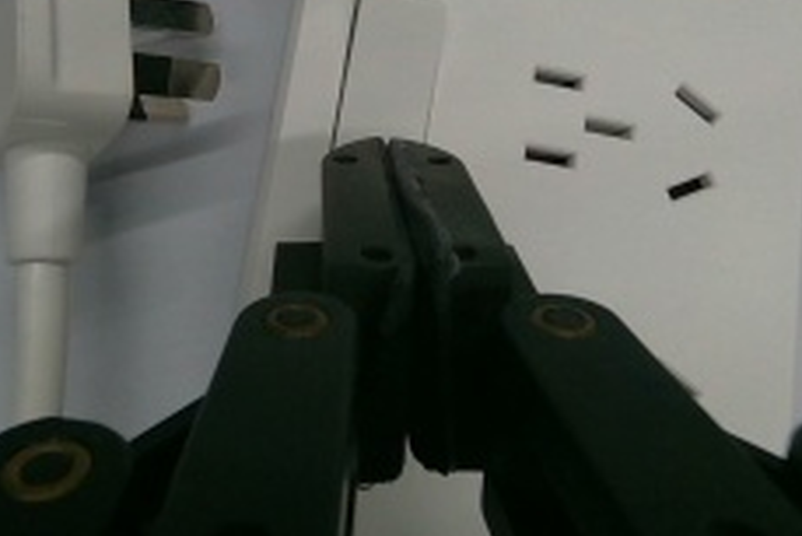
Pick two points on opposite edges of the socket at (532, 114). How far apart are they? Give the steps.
True span: about 8.4 cm
Edges: (288, 58), (800, 177)
Span in the image = sqrt((800 - 288)^2 + (177 - 58)^2) = 526 px
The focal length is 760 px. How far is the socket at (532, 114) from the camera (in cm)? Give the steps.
Depth = focal length * true span / span in the image = 760 * 8.4 / 526 = 12.1 cm
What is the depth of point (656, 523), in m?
0.051
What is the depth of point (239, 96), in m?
0.138
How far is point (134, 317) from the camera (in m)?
0.130
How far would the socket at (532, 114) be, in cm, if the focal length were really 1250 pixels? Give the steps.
Depth = focal length * true span / span in the image = 1250 * 8.4 / 526 = 20.0 cm
